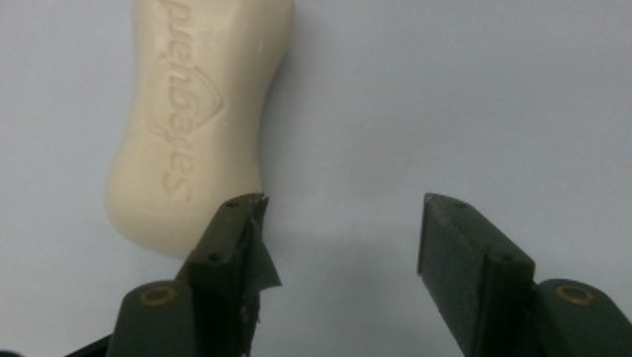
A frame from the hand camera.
<question>How much distance separates the camera from the spot at pixel <21, 305>? Roughly is fine. Don't use digits.</question>
<answer>fifteen centimetres</answer>
<question>dist the spot at pixel <395, 26> to the soap bar located at <196, 114>? Roughly is fine. Don't use digits.</question>
<answer>seven centimetres</answer>
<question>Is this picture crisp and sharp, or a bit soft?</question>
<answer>The picture is a bit soft and slightly blurry.</answer>
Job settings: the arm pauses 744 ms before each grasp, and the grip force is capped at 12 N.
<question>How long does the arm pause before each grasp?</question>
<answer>The arm pauses for 744 ms before each grasp.</answer>
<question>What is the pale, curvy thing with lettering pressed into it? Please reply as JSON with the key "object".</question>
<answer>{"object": "bar of soap"}</answer>
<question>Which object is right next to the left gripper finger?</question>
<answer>A cream bar of soap is right next to the left gripper finger.</answer>
<question>Determine whether the soap bar located at <196, 114> is located at a distance greater than 25 centimetres from the camera. Yes or no?</question>
<answer>no</answer>
<question>Which is farther from the spot the photo was taken from, the spot at pixel <92, 311> or the spot at pixel <132, 112>?</question>
<answer>the spot at pixel <92, 311></answer>
